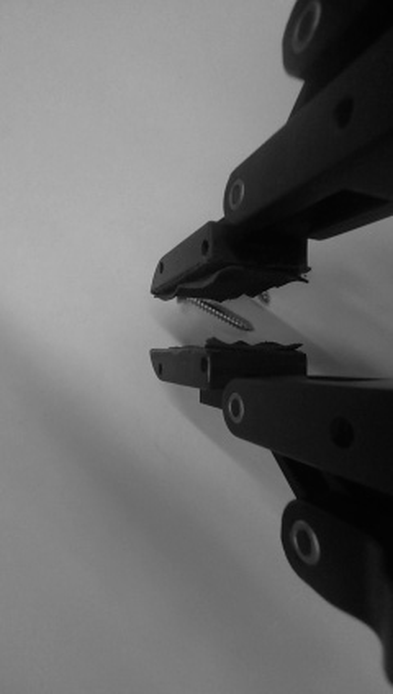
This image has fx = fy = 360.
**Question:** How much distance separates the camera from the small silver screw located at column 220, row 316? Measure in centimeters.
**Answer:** The range from the camera to the small silver screw located at column 220, row 316 is 11.4 cm.

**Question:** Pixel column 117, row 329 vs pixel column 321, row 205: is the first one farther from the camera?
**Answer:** yes

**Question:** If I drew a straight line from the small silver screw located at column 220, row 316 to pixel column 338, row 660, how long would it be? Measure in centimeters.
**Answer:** A string stretched from the small silver screw located at column 220, row 316 to pixel column 338, row 660 would measure 9.9 cm.

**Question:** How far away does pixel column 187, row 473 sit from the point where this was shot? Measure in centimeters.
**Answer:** From the lens, pixel column 187, row 473 is about 11.0 cm away.

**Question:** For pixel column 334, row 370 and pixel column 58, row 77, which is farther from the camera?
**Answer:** Of pixel column 334, row 370 and pixel column 58, row 77, the more distant from the viewpoint is pixel column 58, row 77.

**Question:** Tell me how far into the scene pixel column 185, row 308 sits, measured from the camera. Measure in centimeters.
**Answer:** The range from the camera to pixel column 185, row 308 is 11.8 cm.

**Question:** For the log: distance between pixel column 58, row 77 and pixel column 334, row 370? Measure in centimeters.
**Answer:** The real-world distance between pixel column 58, row 77 and pixel column 334, row 370 is approximately 16.0 cm.

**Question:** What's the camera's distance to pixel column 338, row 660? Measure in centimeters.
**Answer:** The estimated depth of pixel column 338, row 660 from the camera is 9.3 cm.

